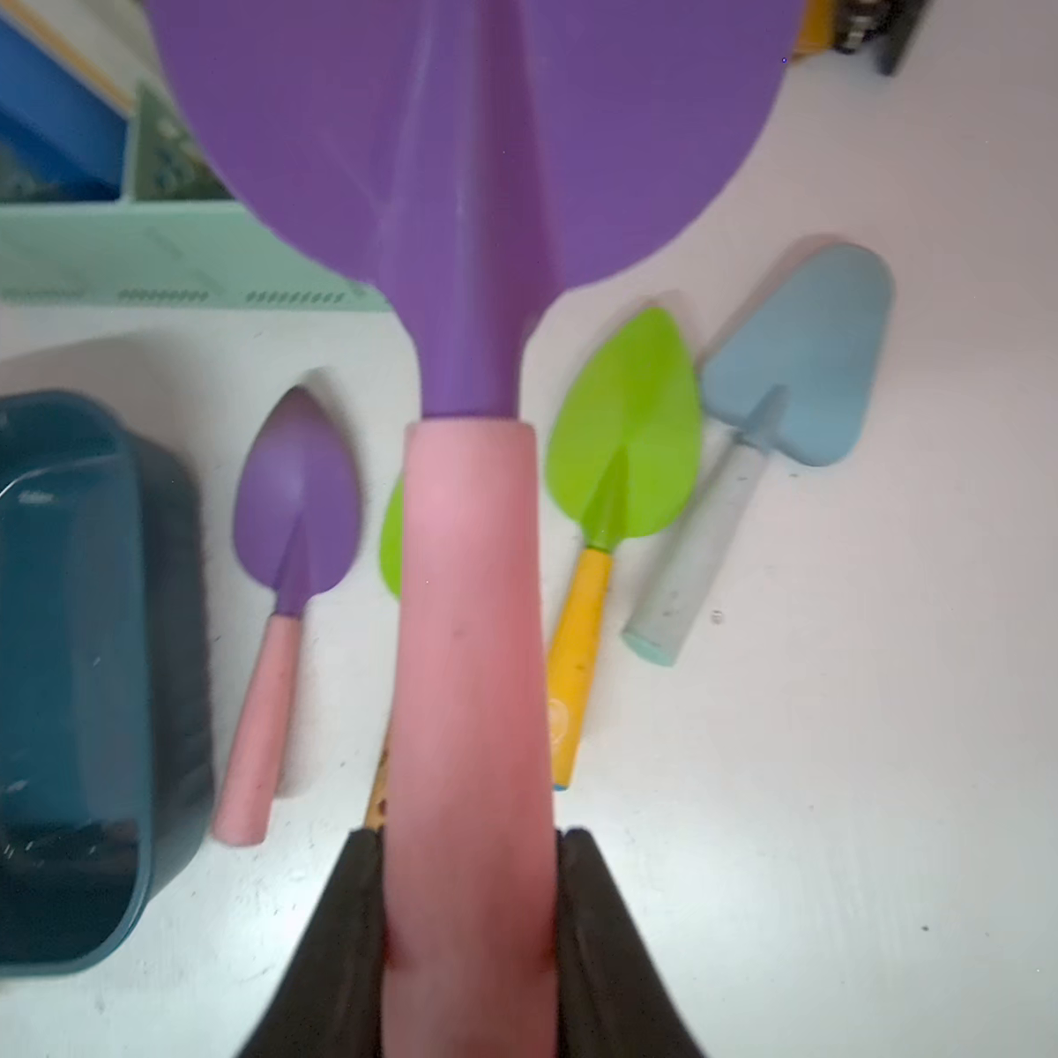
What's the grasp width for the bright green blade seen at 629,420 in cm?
7.3 centimeters.
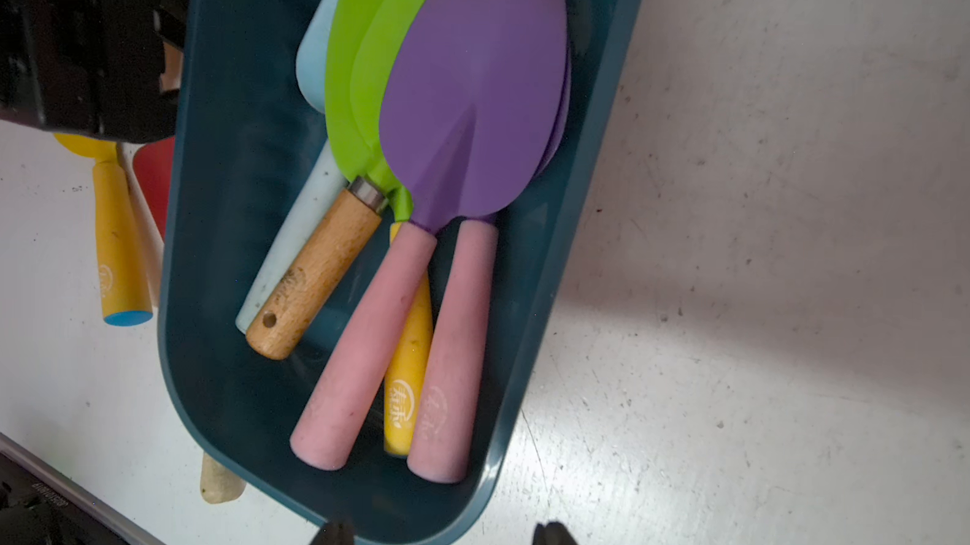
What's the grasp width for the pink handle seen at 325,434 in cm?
2.2 centimeters.
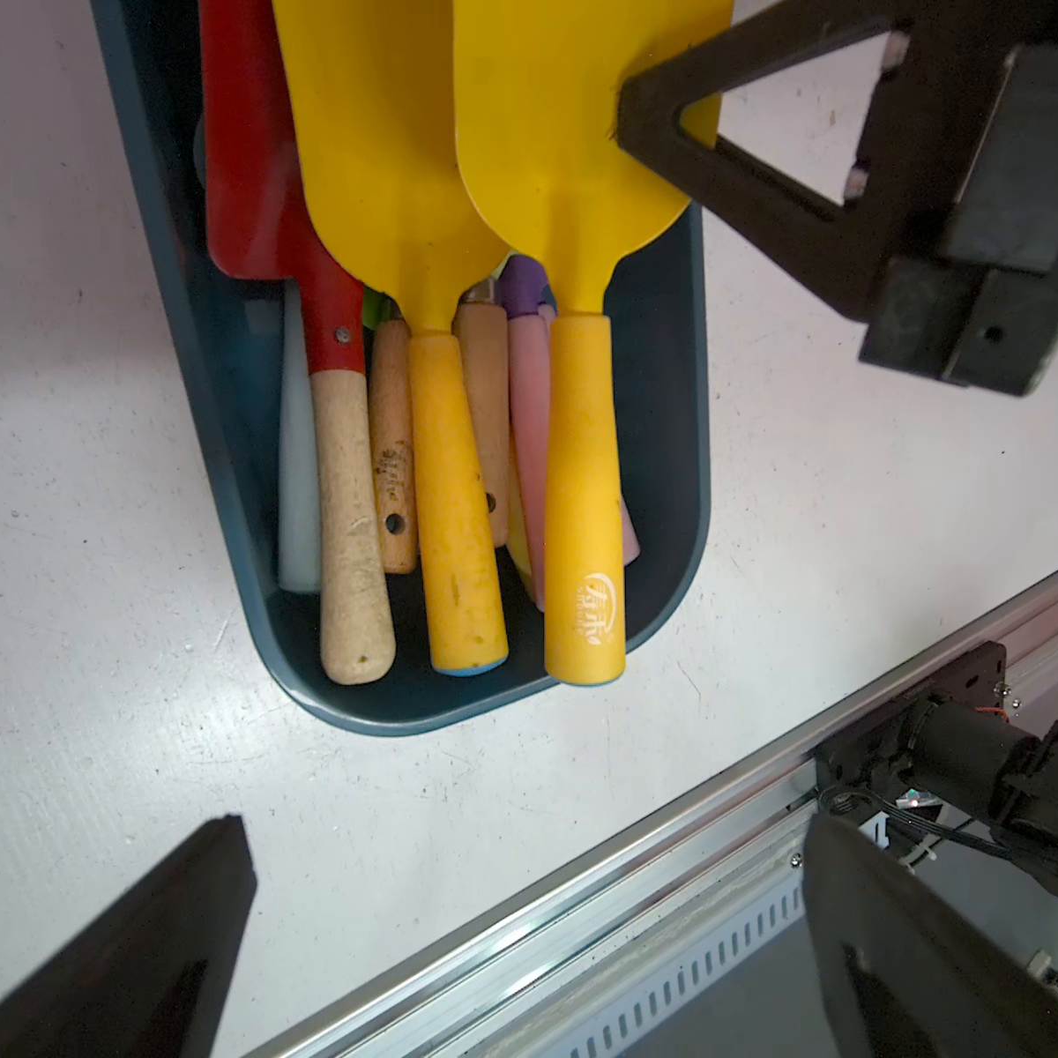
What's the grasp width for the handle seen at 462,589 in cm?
2.1 centimeters.
